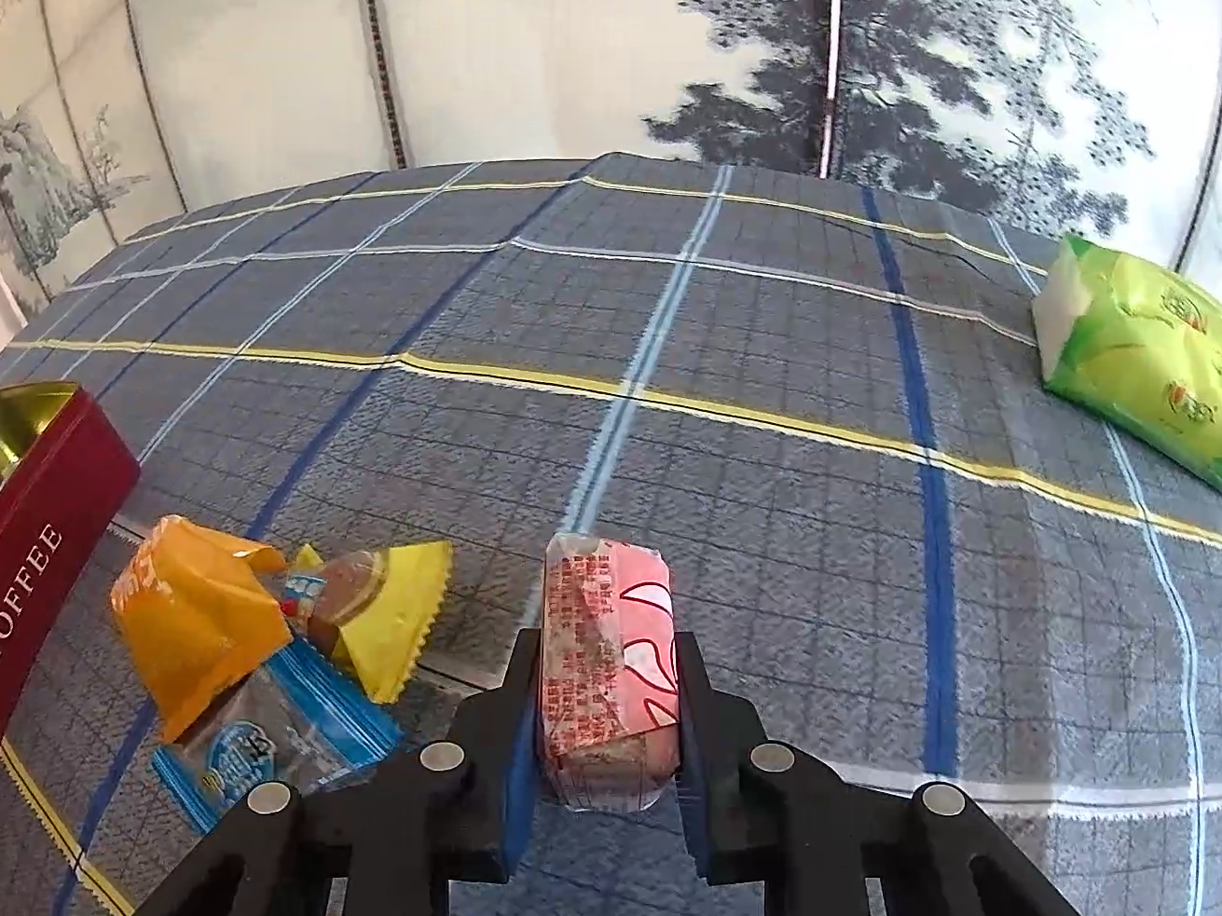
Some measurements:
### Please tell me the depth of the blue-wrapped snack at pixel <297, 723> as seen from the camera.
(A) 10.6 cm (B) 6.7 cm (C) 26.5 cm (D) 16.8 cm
(A)

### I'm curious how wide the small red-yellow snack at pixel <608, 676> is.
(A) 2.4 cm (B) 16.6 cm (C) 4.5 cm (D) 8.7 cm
(A)

